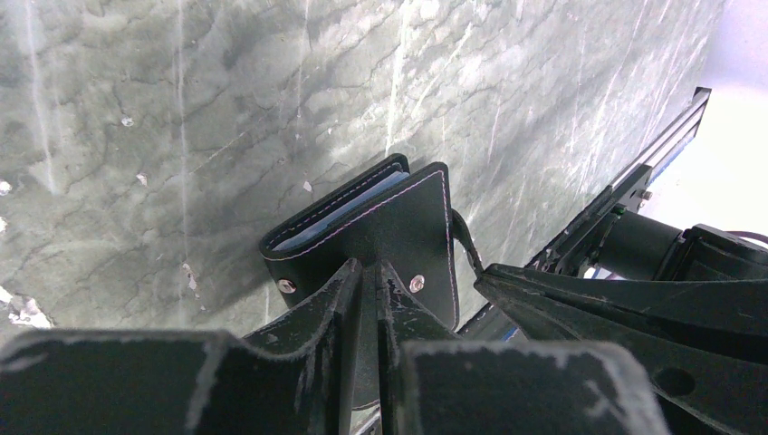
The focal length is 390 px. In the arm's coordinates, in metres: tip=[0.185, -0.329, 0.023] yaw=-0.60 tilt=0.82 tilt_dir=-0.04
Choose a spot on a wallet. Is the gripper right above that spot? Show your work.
Wallet: pixel (382, 219)
Where the gripper would land: (336, 245)
Offset right in the picture ≈ 0.010 m
Offset up in the picture ≈ 0.015 m
Picture right, in the arm's axes = (cos(yaw), sin(yaw)) = (cos(-0.60), sin(-0.60)) = (0.825, -0.565)
Picture up, in the arm's axes = (-sin(yaw), cos(yaw)) = (0.565, 0.825)
Move = offset right * picture right + offset up * picture up = 0.010 * (0.825, -0.565) + 0.015 * (0.565, 0.825) = (0.017, 0.007) m
Goal = tip + move = (0.185, -0.329) + (0.017, 0.007) = (0.202, -0.322) m
Distance to move = sqrt(0.017^2 + 0.007^2) = 0.018 m
Lined up (within 0.02 m)? 0.018 < 0.02, so yes
